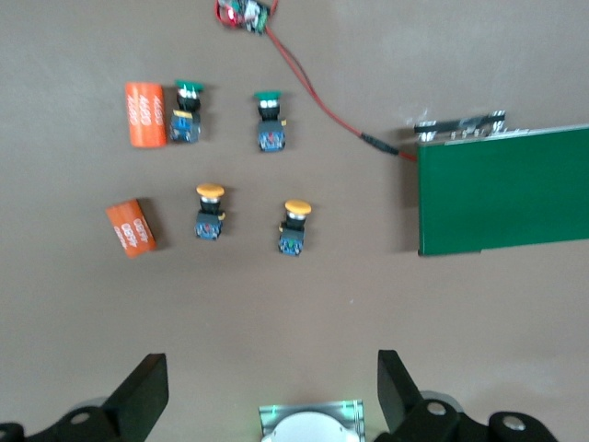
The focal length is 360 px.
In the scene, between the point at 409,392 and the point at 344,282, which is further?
the point at 344,282

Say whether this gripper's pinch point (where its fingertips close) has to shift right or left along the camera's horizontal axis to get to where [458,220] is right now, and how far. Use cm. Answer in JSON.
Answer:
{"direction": "right", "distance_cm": 22.3}

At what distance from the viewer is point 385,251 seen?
1.841ft

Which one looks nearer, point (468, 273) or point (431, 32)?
point (431, 32)

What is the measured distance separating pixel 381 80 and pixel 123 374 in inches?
26.18

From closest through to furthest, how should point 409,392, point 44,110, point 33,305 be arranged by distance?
1. point 409,392
2. point 44,110
3. point 33,305

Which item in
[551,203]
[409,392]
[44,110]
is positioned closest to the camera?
[409,392]

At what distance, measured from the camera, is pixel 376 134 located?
0.505m

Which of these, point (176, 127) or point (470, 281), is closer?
point (176, 127)

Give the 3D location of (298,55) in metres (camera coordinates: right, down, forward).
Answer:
(0.002, -0.227, 0.476)

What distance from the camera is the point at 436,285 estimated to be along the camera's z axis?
57.7 cm

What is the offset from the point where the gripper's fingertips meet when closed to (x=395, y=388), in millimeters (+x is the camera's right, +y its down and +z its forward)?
(44, -7, -44)

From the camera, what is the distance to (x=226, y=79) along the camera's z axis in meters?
0.490

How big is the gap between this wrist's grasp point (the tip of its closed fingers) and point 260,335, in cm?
47.5

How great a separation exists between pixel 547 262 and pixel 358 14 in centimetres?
46.8

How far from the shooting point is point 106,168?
534mm

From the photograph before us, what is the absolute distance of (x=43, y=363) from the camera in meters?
0.652

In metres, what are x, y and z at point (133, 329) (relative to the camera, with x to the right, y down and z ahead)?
(-0.287, 0.183, 0.623)

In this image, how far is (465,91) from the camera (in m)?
0.482

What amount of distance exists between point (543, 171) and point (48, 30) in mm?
672

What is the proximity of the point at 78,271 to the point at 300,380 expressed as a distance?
16.83 inches

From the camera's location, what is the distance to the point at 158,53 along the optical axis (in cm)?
48.1

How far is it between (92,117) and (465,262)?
603 millimetres

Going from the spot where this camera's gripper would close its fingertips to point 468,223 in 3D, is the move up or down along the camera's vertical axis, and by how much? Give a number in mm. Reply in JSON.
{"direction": "up", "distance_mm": 64}

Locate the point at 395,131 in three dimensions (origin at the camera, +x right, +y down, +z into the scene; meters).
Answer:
(0.138, -0.132, 0.502)

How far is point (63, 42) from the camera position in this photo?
18.86 inches

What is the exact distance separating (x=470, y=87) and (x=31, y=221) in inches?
27.07
